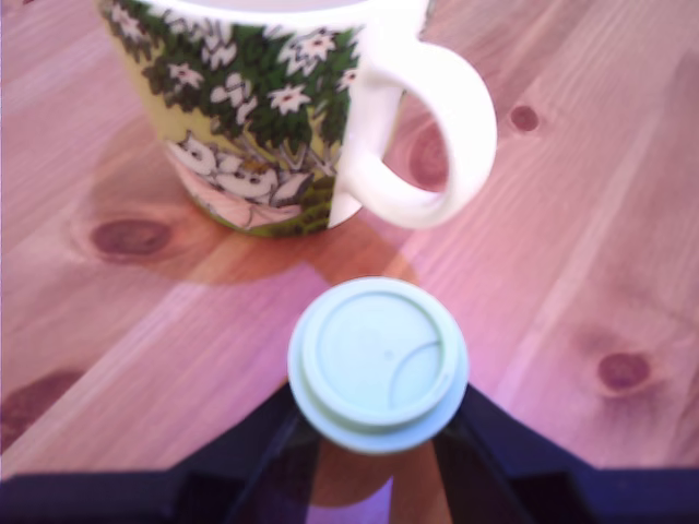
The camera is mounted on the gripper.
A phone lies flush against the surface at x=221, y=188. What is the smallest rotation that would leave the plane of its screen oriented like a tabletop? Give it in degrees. 85
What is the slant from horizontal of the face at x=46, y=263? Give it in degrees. 0
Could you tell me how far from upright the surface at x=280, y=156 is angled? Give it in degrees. 4
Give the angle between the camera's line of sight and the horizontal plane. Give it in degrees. 60
